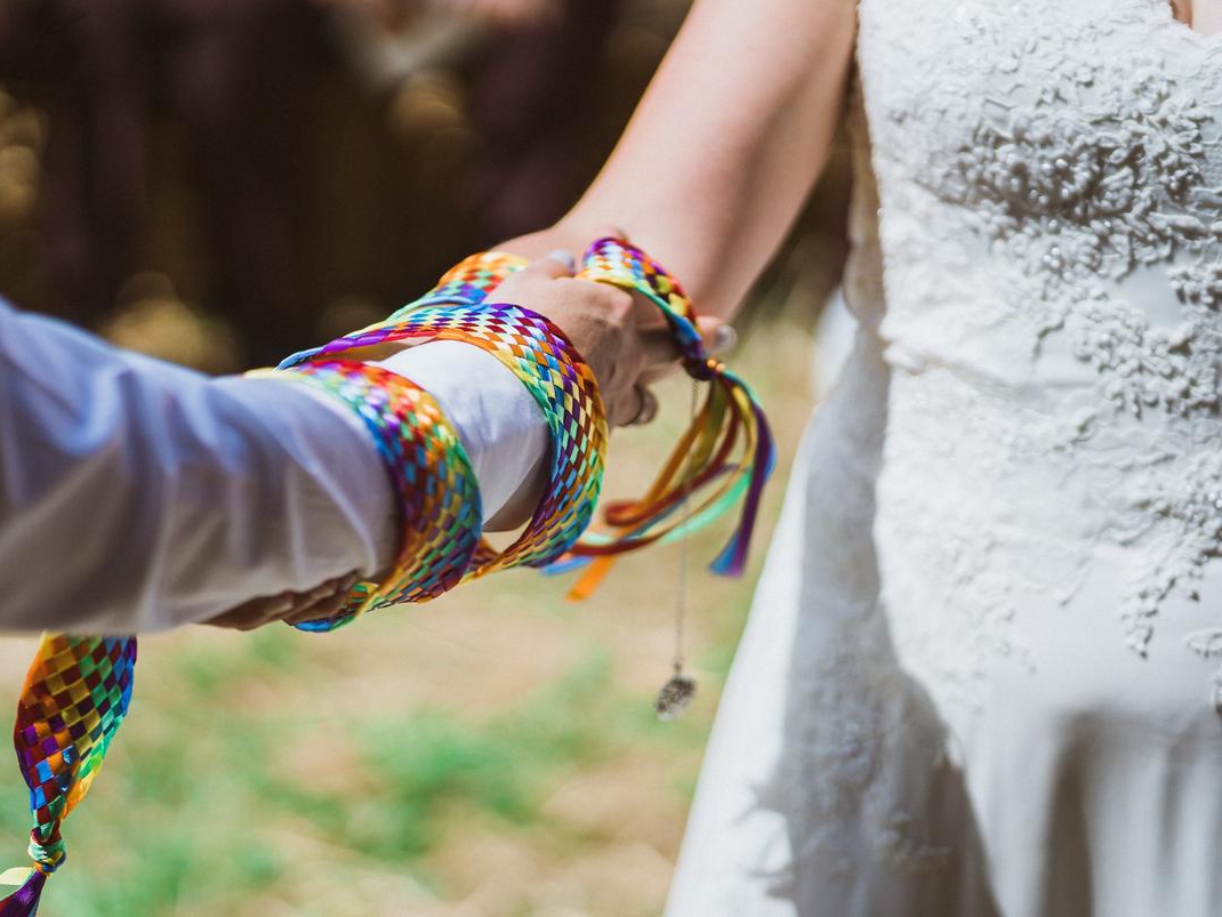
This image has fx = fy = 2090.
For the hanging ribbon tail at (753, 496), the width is 7 mm.
